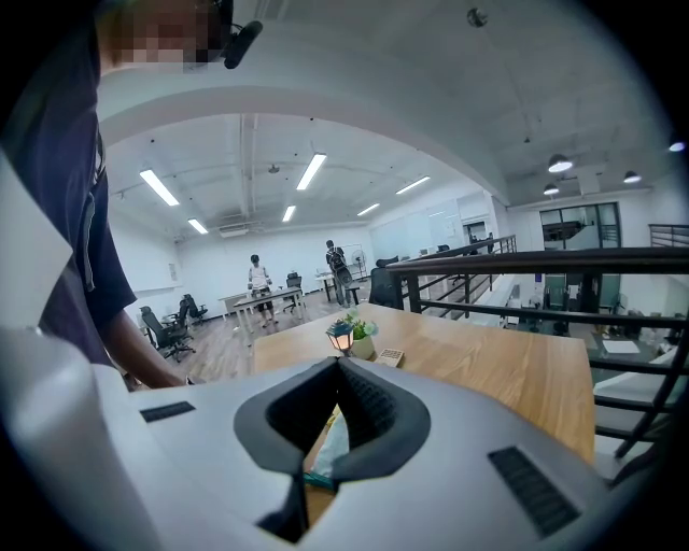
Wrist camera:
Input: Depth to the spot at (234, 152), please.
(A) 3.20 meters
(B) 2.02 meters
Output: B
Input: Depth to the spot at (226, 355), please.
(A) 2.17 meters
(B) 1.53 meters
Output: A
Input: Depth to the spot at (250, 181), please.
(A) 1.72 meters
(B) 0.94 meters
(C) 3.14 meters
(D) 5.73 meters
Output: C
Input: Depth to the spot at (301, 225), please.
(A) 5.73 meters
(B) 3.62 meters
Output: A
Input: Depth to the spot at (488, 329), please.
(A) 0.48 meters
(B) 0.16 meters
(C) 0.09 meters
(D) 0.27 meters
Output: A
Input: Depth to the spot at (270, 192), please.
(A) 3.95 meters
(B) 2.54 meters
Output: A
